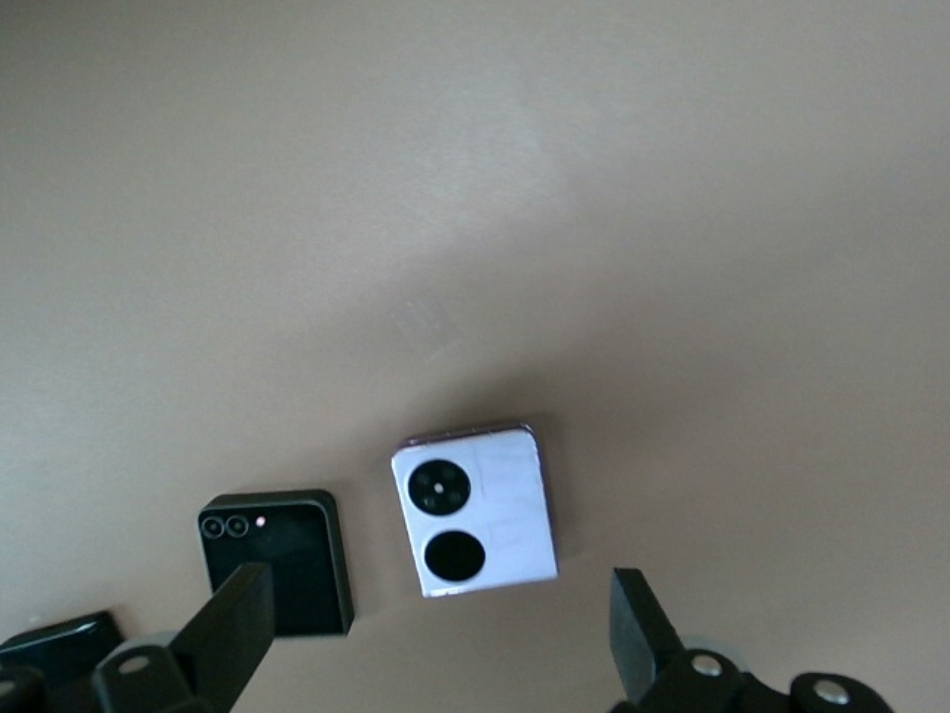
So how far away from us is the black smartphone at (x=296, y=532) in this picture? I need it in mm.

~303 millimetres

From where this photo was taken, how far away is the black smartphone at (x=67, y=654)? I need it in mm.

~331 millimetres

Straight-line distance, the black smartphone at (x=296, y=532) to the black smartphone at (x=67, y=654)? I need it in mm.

~165 millimetres

